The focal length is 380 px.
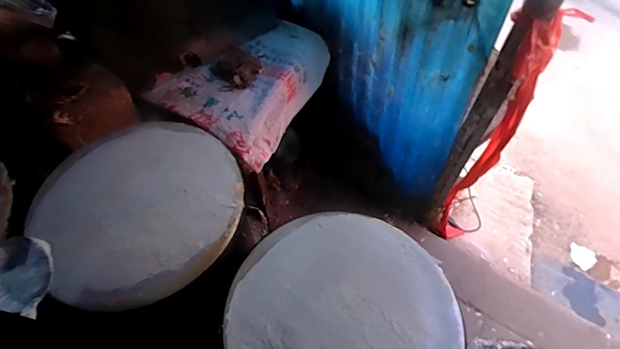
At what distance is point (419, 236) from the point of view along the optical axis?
1544 mm

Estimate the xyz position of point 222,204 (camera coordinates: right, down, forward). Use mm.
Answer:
(-157, 54, 673)

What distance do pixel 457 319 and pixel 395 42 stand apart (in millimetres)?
684

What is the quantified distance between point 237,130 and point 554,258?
162.6 cm

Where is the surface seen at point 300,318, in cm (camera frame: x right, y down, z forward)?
(-1.5, 22.7, 59.1)

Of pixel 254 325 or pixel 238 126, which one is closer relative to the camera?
pixel 254 325

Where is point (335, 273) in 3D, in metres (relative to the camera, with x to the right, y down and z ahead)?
(0.044, 0.168, 0.637)

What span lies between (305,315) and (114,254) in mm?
331

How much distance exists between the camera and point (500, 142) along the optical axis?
1038 millimetres

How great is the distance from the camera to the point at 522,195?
191.6 cm

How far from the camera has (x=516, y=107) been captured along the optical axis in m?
0.951

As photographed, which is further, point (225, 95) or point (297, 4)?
point (297, 4)

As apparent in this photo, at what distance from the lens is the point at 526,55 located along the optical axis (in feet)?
2.623

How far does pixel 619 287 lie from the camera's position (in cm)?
173.3

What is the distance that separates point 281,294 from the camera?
24.10 inches

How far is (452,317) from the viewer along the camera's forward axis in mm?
604

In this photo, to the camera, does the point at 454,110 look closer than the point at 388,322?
No

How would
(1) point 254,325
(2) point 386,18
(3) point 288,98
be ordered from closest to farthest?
(1) point 254,325 → (2) point 386,18 → (3) point 288,98

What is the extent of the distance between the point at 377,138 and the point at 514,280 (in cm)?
79.8

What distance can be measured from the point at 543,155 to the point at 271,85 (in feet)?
6.042

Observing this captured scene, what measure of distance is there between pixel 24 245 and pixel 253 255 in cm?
33.2

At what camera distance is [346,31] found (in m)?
1.088

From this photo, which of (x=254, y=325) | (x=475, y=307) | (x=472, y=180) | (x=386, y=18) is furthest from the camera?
(x=475, y=307)
